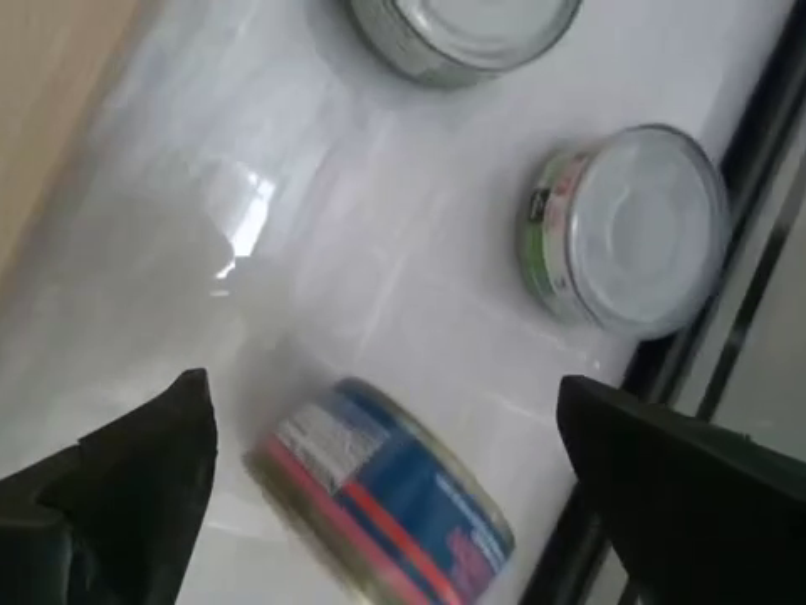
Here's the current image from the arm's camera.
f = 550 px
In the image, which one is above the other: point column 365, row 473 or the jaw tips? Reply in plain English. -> The jaw tips appear above point column 365, row 473 in the image.
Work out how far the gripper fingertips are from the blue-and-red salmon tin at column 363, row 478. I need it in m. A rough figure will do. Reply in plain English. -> The gap between the jaw tips and the blue-and-red salmon tin is about 0.04 m.
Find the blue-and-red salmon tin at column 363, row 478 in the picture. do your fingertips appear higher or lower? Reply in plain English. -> In the picture, the fingertips appear higher than the blue-and-red salmon tin at column 363, row 478.
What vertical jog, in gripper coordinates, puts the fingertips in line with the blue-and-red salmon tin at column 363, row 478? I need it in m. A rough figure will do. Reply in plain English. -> For the arm to point straight at the blue-and-red salmon tin at column 363, row 478, its up/down shift in the gripper frame is 0.04 m down.
